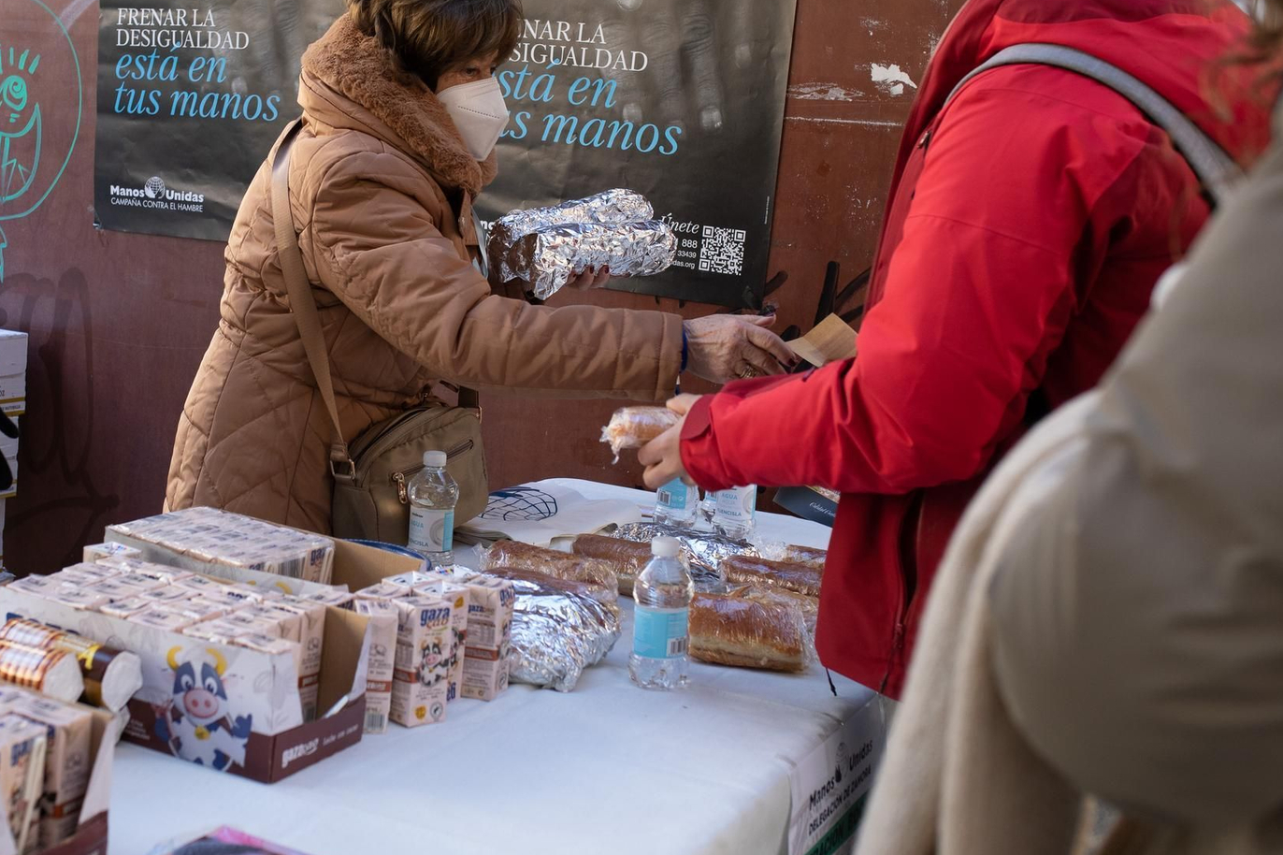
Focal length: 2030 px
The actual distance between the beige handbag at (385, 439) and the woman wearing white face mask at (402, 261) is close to 0.28 m.
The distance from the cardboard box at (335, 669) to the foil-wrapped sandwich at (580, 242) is 0.99 m.
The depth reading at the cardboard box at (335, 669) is 2.12 m.
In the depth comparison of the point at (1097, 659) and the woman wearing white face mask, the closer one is the point at (1097, 659).
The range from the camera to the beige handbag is 2.82 m.
